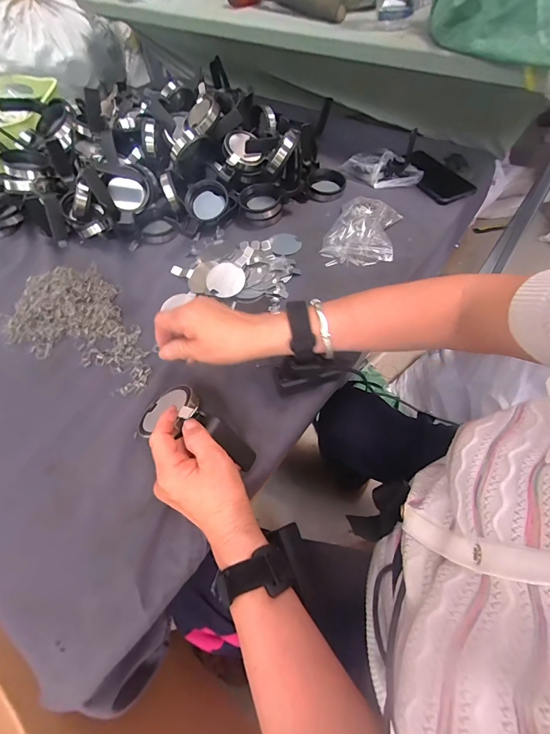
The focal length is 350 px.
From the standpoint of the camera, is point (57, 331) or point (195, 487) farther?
point (57, 331)

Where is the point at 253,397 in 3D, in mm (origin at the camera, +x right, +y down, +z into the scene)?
(-25, 35, 426)

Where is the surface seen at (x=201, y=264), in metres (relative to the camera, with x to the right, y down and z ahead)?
(-0.109, -0.153, 0.517)

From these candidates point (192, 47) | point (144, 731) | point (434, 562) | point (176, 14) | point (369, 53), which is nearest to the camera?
point (434, 562)

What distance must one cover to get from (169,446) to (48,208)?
46.4cm

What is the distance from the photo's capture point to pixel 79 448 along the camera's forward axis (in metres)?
0.410

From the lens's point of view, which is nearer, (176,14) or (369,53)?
(369,53)

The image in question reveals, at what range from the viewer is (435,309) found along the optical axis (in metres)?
0.326

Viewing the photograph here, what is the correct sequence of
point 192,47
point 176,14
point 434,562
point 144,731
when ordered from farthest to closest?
point 192,47 > point 176,14 > point 144,731 > point 434,562

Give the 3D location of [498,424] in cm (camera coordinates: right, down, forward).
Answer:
(18.4, 4.6, 28.1)

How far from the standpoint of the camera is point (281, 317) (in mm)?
358

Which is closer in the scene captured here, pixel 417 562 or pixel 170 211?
pixel 417 562

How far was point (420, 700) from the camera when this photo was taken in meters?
0.211

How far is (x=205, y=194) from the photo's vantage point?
1.926 ft

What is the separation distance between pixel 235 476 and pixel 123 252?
0.448 meters

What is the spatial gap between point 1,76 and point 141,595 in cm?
103.1

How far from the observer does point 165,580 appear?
333mm

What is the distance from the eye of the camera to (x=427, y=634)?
0.741ft

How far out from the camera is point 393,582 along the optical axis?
0.341m

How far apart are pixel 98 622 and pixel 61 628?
3.0 centimetres

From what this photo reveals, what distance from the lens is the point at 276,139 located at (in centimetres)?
58.0

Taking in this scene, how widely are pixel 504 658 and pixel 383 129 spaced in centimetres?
89.1

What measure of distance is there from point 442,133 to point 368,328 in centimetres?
62.4
